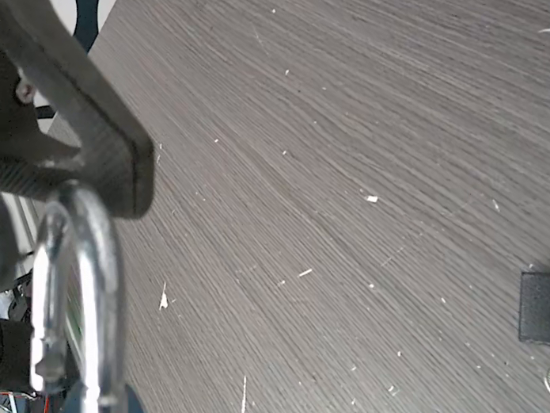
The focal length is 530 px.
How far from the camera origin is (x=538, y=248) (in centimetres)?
29.0

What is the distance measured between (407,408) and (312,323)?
0.214 ft

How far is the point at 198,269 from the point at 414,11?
0.213 metres

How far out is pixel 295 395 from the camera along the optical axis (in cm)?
34.0

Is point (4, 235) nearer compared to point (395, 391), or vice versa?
point (4, 235)

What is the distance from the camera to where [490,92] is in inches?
12.56

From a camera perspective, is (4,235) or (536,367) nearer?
(4,235)

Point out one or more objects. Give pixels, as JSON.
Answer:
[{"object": "silver shackle", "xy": [109, 283]}]

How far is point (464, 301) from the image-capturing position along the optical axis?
302mm

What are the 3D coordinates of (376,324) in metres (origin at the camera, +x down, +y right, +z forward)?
(0.060, 0.048, 0.323)

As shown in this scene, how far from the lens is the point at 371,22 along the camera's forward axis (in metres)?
0.372

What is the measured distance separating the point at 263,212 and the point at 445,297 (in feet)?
0.412

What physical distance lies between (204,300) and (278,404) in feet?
0.294

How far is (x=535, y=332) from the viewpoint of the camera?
0.271 m

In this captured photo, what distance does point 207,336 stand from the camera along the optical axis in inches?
15.33

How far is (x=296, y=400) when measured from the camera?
1.111 feet

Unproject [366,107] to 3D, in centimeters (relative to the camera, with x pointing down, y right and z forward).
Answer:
(-5.7, 4.9, 36.0)

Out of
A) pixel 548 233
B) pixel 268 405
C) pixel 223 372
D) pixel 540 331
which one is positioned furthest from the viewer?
pixel 223 372
